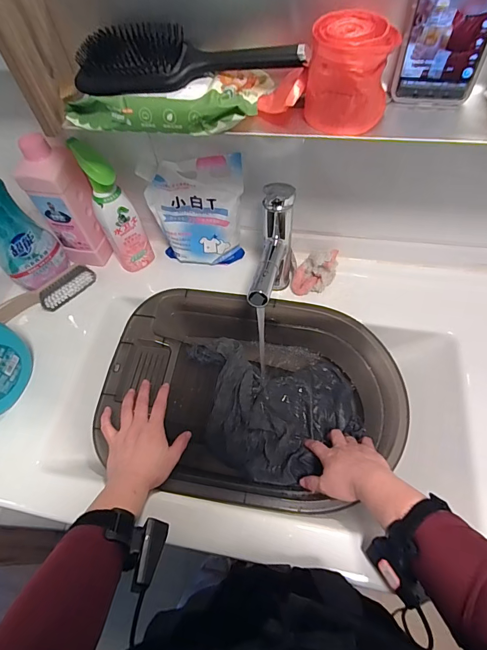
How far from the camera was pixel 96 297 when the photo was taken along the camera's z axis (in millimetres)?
745

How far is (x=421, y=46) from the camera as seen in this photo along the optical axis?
37.2cm

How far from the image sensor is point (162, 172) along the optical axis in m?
0.562

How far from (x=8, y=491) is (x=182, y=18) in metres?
0.732

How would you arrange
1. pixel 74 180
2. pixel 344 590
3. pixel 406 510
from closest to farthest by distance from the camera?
pixel 344 590, pixel 406 510, pixel 74 180

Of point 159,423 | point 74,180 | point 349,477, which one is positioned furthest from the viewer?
point 74,180

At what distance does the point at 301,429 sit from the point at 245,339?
0.645 ft

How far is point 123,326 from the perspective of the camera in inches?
25.41

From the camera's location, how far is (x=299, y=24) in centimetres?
39.8

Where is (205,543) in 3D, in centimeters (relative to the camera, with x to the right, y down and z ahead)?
(-4.9, 27.9, 46.8)

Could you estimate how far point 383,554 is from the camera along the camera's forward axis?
41.5 cm

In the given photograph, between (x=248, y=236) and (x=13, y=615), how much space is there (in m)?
0.600

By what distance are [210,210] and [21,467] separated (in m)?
0.537

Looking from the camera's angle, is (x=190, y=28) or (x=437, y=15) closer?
(x=437, y=15)

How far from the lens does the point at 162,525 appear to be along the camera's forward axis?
448mm

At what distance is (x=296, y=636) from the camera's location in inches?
8.63

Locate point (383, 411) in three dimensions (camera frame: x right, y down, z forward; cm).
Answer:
(22.4, 13.8, 58.5)

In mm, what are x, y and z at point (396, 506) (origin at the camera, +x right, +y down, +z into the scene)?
(168, 199, 402)

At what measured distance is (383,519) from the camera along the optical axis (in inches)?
15.90

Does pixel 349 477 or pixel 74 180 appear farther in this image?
pixel 74 180

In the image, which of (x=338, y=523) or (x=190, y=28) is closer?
(x=190, y=28)

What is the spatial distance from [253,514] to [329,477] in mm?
113

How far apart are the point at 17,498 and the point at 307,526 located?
19.56 inches
